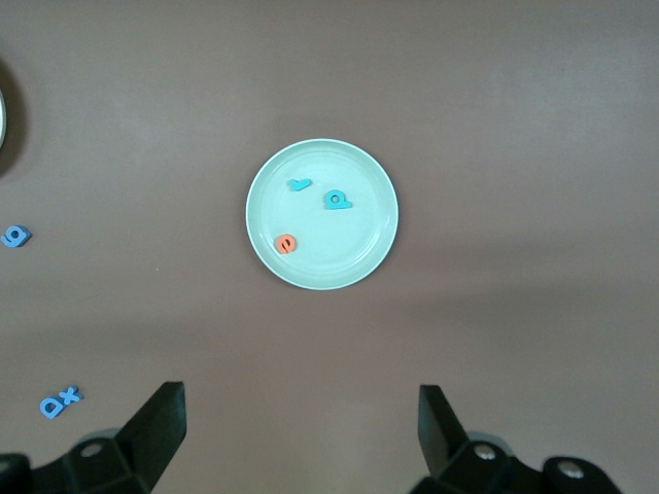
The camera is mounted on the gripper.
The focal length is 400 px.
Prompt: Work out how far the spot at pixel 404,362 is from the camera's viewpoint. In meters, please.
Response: 0.583 m

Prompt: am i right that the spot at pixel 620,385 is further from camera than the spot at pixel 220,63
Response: yes

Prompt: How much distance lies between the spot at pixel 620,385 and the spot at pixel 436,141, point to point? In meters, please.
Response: 0.458 m

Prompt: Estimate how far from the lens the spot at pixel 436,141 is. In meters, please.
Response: 0.524 m

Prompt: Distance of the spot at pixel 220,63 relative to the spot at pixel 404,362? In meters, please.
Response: 0.479 m

